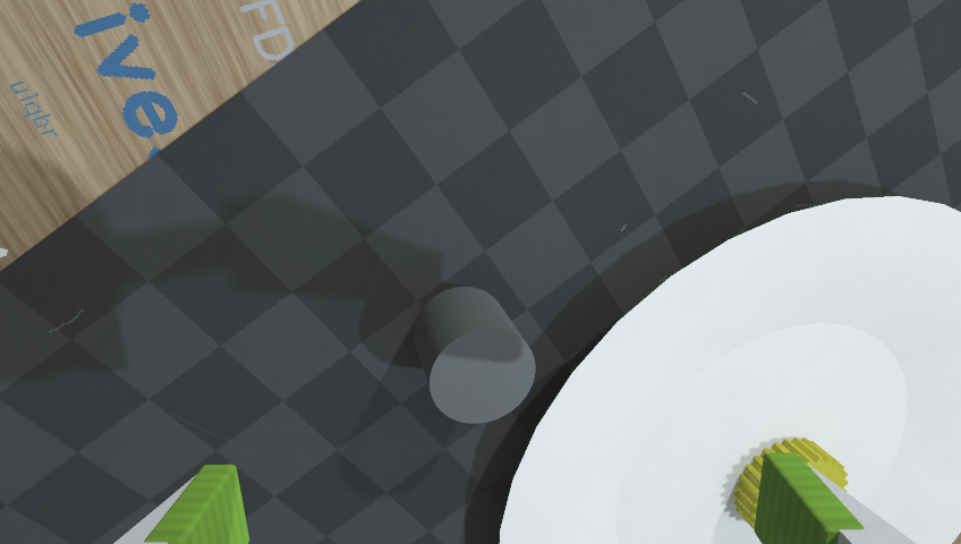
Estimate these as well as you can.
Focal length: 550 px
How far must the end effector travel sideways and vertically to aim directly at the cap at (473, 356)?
left 0.6 centimetres, up 0.9 centimetres
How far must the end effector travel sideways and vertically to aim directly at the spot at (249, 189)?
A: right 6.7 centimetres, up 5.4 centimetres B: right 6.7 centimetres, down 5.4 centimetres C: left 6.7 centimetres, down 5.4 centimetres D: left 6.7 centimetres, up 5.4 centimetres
D
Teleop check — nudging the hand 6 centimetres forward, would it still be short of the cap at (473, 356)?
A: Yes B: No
B
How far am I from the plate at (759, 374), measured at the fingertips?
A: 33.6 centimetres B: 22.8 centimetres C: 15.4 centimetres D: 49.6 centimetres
C
